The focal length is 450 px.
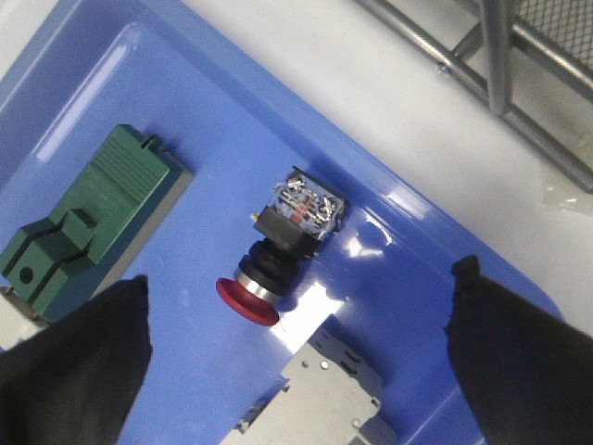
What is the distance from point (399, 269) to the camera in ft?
0.79

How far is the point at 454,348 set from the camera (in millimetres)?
105

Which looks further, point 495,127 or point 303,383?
point 495,127

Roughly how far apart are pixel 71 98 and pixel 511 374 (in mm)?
297

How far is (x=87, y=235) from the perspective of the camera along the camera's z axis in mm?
251

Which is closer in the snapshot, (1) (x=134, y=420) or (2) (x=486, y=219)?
(2) (x=486, y=219)

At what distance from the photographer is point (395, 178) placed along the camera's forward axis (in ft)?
0.71

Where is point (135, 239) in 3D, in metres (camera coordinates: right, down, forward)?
(-0.094, 0.022, 0.267)

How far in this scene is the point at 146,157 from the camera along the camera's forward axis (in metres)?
0.25

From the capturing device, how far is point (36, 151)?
29.9 centimetres

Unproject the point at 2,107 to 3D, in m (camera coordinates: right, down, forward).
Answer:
(-0.176, -0.057, 0.274)

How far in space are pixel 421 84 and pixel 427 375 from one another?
15.4cm

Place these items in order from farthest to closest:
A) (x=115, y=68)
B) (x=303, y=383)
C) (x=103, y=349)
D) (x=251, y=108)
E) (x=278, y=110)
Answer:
(x=115, y=68) → (x=251, y=108) → (x=278, y=110) → (x=303, y=383) → (x=103, y=349)

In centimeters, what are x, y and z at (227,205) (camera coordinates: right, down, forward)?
(-4.1, 0.2, 26.6)

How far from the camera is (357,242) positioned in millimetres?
248

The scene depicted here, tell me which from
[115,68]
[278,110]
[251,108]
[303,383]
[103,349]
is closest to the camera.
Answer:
[103,349]

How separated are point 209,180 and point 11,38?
0.597ft

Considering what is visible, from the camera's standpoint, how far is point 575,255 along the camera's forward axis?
0.23 m

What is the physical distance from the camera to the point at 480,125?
24.2 cm

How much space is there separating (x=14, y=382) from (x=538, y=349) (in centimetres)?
7.9

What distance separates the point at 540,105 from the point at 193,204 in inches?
7.77

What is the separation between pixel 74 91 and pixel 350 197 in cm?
19.1

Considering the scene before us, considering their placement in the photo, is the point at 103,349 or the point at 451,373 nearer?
the point at 103,349
